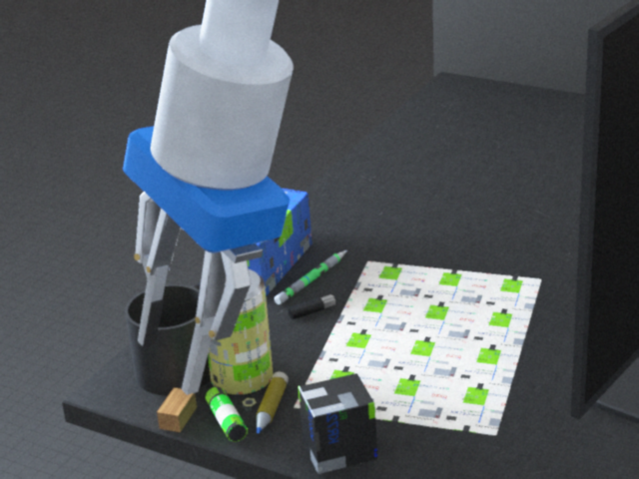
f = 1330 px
Looking through the camera, the marker at [271, 400] is about 1.4 m away.
Measured from the camera, pixel [94, 202] sits behind pixel [214, 365] by 2.1 m.
The estimated depth of the plug at [311, 306] from the camera is 1.5 m.
The estimated depth of the battery at [226, 414] from the camera is 1.3 m.
The distance from the camera to pixel [92, 296] is 3.1 m.
In the real scene, the marker at [271, 400] and pixel [476, 156] are separated by 0.6 m, point to point.
